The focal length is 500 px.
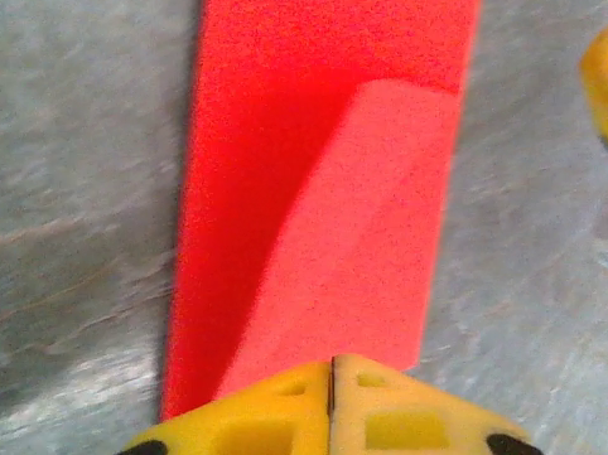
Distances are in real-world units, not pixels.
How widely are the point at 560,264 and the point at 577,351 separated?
91 millimetres

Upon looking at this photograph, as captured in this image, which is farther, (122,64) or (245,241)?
(245,241)

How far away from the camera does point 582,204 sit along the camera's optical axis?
258 mm

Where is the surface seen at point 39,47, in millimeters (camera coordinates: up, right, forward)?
(29, -42, 79)

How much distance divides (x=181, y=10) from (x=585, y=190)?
24.2 centimetres

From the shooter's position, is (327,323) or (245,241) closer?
(245,241)

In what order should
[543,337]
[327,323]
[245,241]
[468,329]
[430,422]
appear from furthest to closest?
[543,337] → [468,329] → [327,323] → [245,241] → [430,422]

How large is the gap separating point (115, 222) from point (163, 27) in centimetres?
3.7

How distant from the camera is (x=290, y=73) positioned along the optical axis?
11.0cm

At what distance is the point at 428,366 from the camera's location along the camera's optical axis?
186 mm

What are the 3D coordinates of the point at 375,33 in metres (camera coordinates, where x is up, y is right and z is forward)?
(0.050, 0.018, 0.124)

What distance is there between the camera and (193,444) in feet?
0.212

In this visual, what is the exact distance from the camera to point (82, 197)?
9.0cm

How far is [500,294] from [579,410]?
0.201 m

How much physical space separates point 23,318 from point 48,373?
1.2 centimetres

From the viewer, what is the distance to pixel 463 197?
0.175 m

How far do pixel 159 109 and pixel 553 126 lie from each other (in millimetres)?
182

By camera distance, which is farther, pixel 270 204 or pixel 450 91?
pixel 450 91

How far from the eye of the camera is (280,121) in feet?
0.365

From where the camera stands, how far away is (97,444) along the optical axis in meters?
0.104

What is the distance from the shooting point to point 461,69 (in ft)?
0.500

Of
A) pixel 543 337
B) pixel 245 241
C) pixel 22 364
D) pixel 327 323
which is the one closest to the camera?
pixel 22 364

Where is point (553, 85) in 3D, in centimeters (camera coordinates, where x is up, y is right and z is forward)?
(6.1, 10.6, 20.2)
